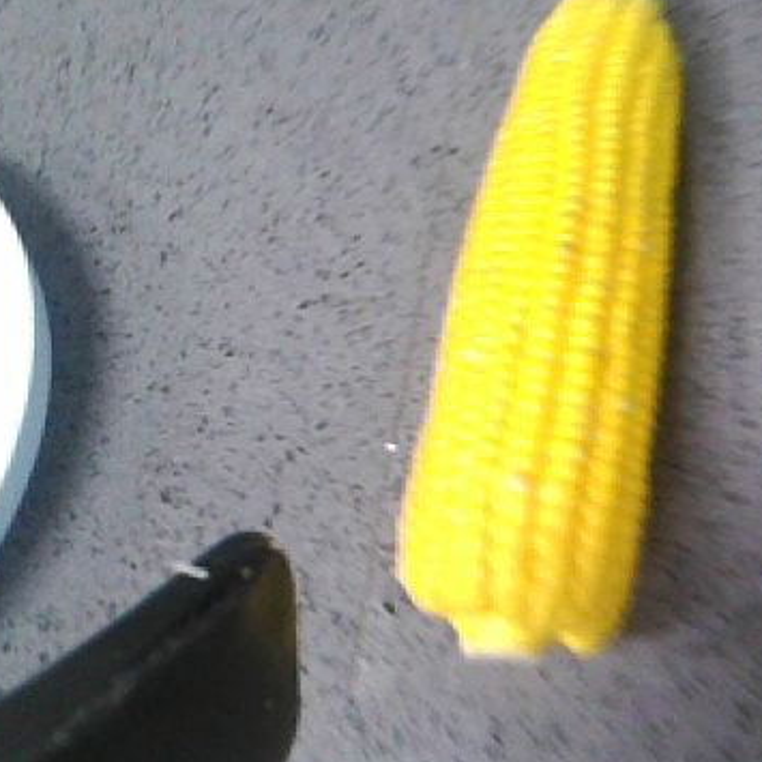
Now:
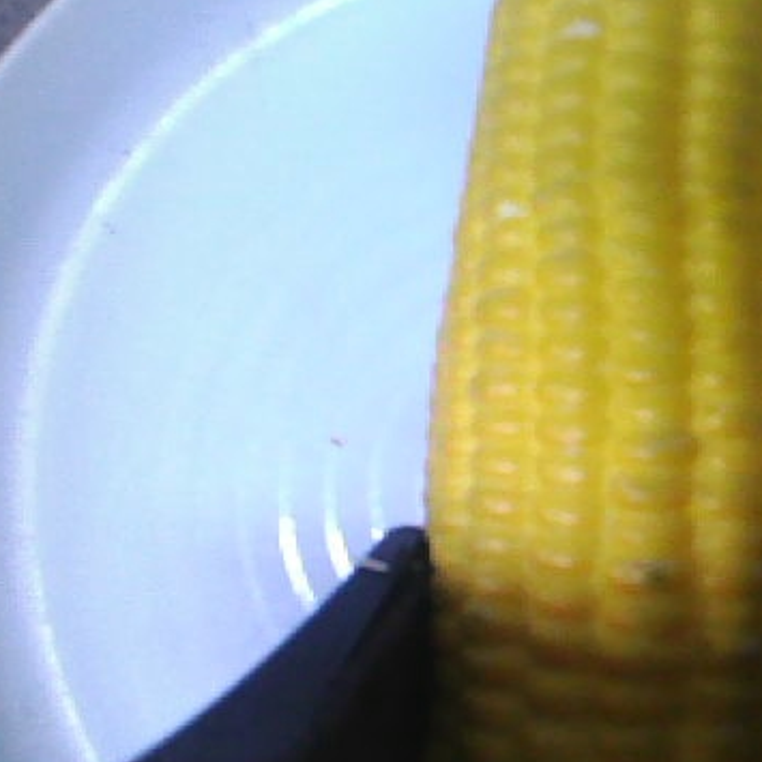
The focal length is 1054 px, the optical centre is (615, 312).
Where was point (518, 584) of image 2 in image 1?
moved
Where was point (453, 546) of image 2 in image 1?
moved
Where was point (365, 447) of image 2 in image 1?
out of view
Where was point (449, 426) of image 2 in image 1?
moved
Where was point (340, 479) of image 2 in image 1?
out of view
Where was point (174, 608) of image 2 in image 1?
out of view
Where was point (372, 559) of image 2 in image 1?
on the gripper
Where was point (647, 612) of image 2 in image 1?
moved
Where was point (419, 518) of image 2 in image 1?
out of view
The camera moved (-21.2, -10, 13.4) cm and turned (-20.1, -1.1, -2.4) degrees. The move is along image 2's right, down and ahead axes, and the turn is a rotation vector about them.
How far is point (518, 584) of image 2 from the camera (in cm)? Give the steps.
Same point in image 1: it moved, so can't triangulate
Depth by eye ≈ 9.5 cm
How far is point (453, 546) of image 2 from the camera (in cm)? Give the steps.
Same point in image 1: it moved, so can't triangulate
Depth by eye ≈ 10.0 cm
